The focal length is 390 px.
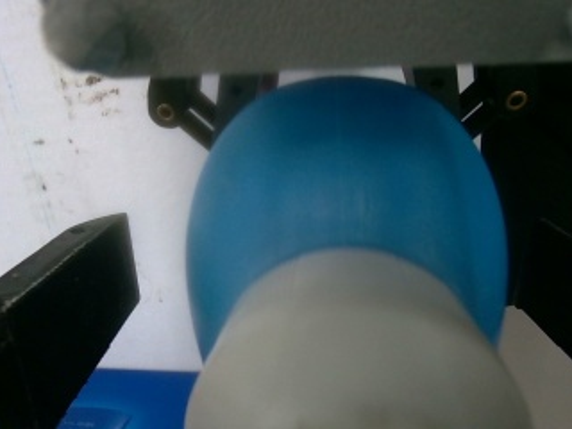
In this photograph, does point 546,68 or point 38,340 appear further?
point 546,68

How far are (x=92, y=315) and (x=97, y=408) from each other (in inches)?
9.76

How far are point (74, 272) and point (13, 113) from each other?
24.9 centimetres

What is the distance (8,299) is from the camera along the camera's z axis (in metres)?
0.060

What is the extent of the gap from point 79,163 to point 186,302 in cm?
12.3

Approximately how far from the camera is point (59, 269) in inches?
2.75

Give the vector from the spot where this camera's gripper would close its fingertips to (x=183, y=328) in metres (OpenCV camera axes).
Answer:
(-0.087, 0.078, 0.180)

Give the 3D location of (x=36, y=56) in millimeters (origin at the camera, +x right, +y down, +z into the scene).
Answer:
(-161, -102, 248)

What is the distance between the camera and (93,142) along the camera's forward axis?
0.260 metres

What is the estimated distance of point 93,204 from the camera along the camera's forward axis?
0.897 ft

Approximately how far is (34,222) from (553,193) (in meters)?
0.411

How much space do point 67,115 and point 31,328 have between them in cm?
23.6

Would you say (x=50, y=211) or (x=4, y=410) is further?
(x=50, y=211)

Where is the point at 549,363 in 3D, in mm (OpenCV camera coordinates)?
(207, 117, 302)

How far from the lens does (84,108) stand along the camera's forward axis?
255mm

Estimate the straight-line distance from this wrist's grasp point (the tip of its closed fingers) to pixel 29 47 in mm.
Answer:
248

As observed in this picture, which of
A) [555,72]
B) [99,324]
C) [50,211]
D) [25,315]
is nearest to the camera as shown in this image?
[25,315]

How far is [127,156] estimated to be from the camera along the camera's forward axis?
0.853ft

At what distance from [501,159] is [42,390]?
0.351 metres

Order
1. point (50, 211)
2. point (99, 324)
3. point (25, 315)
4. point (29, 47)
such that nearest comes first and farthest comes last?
point (25, 315) → point (99, 324) → point (29, 47) → point (50, 211)

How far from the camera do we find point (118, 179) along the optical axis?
266 mm

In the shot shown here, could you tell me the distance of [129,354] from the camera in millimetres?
307

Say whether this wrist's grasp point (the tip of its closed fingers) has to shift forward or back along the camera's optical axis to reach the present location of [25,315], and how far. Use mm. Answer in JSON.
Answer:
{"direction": "back", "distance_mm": 52}

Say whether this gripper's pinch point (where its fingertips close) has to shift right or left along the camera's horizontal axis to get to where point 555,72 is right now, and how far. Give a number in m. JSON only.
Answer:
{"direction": "right", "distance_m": 0.205}

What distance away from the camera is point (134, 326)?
298mm

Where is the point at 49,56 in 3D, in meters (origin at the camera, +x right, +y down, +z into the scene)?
(-0.152, -0.102, 0.247)

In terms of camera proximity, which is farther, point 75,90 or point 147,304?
point 147,304
